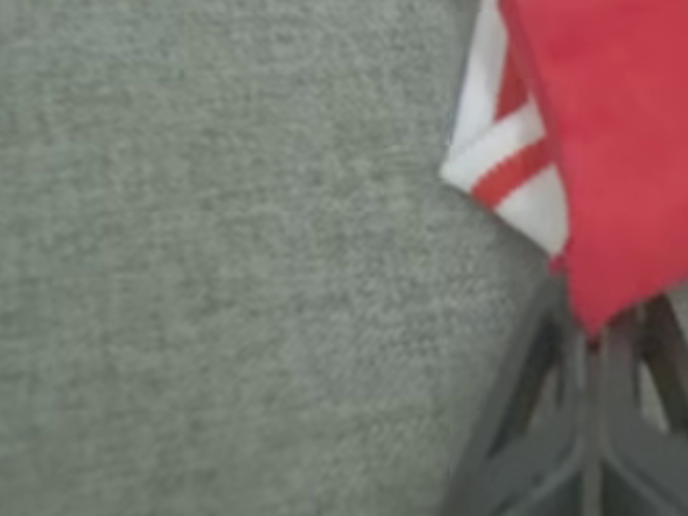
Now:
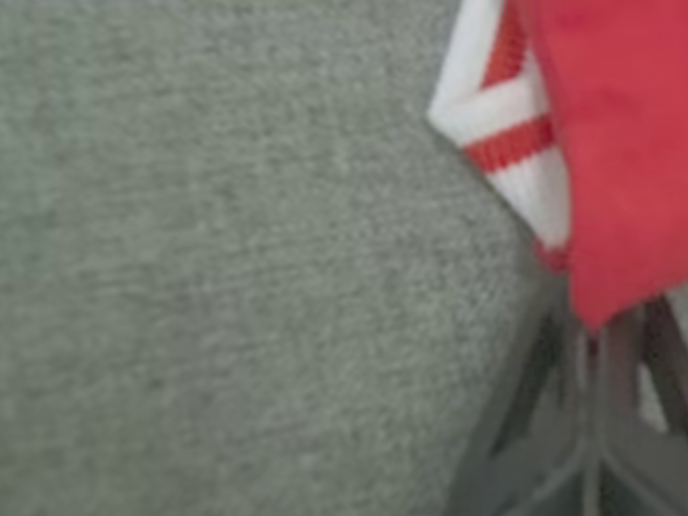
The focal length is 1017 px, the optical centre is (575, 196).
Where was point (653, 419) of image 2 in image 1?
on the gripper
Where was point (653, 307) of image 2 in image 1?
on the gripper
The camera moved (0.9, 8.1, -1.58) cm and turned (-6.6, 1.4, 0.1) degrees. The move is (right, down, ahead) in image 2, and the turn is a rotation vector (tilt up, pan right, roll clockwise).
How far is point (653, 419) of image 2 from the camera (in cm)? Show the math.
Same point in image 1: it moves with the camera, so can't triangulate
Estimated depth ≈ 9.0 cm
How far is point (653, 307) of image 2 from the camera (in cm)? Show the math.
Same point in image 1: it moves with the camera, so can't triangulate
Estimated depth ≈ 9.8 cm
